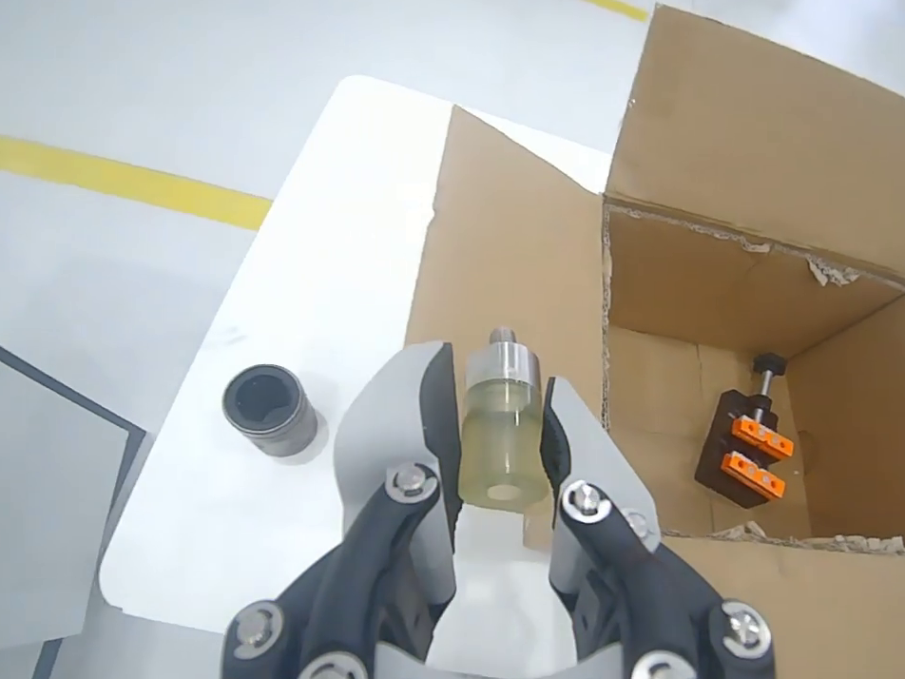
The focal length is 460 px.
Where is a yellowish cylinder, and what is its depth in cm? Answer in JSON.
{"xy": [502, 439], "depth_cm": 11.9}
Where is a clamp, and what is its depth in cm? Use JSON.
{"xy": [746, 455], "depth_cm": 43.0}
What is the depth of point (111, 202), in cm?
100.8
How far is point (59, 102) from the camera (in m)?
1.060
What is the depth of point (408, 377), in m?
0.114
